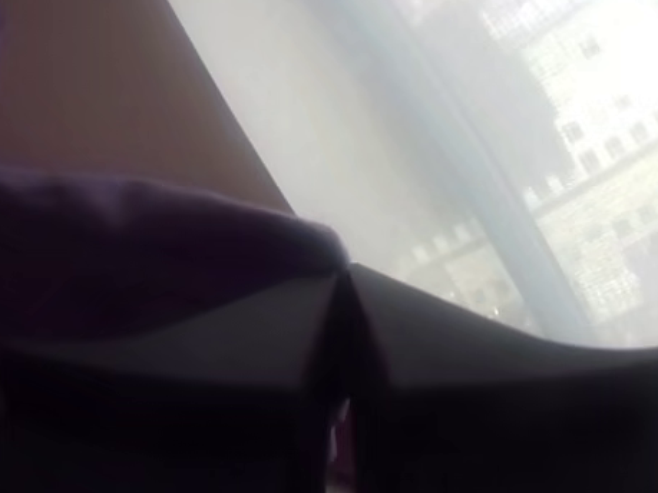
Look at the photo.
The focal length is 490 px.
From this vantage point, how far off is the point at (512,156)?
Answer: Approx. 63 centimetres
distance from camera to the point at (499,303)?
Answer: Approx. 72 centimetres
Depth reading at the point at (652,265)?
Answer: Approx. 59 centimetres
what depth is the point at (280,176) at
Answer: Approx. 76 centimetres
